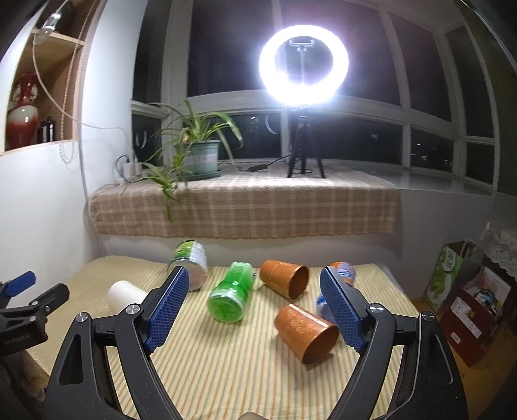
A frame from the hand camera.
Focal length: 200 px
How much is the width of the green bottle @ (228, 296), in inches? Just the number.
2.3

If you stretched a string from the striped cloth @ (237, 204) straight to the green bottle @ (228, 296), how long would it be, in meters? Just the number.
0.232

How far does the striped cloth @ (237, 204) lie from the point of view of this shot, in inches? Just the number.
18.5

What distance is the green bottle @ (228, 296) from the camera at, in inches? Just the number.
11.6

